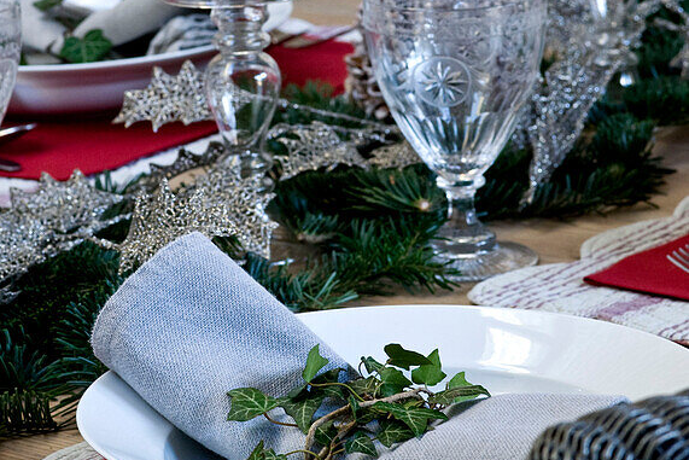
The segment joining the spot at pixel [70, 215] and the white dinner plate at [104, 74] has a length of 35 cm.
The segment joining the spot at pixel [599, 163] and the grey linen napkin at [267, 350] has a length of 52 cm.
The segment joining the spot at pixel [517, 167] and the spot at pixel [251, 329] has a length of 47 cm.
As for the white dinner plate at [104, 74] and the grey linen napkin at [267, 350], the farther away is the white dinner plate.
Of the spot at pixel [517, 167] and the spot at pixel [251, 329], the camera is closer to the spot at pixel [251, 329].
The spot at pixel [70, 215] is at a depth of 149 cm.
